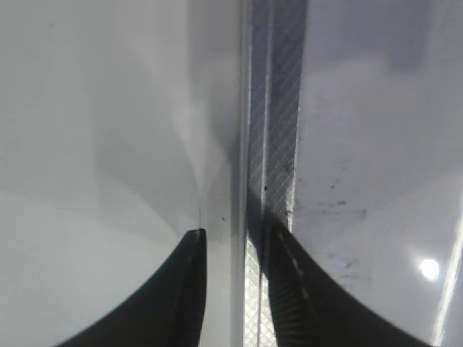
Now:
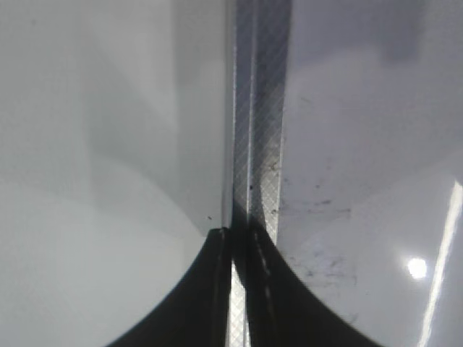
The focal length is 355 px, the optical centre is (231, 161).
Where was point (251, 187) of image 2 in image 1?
[265, 188]
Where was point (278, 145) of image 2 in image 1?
[293, 146]
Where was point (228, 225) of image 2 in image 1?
[242, 226]
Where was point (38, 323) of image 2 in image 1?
[54, 323]
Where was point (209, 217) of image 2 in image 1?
[222, 218]
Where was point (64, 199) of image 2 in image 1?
[80, 200]
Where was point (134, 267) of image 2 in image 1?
[149, 267]
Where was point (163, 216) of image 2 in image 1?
[177, 217]
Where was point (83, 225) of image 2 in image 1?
[98, 225]
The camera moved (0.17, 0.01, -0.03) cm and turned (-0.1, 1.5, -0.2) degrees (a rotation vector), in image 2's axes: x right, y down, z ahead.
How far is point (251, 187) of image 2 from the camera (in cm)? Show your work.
Match in image 1: (265, 188)
Lens distortion: small
Without the rotation = (265, 188) rotated by (0.1, -1.5, 0.2) degrees = (256, 187)
Parallax in x = 256 - 251 = 5 px, too small to triangulate
Depth ≈ 11.6 cm
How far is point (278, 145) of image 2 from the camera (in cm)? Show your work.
Match in image 1: (293, 146)
Lens distortion: small
Without the rotation = (293, 146) rotated by (0.1, -1.5, 0.2) degrees = (284, 146)
Parallax in x = 284 - 278 = 6 px, too small to triangulate
Depth ≈ 11.3 cm
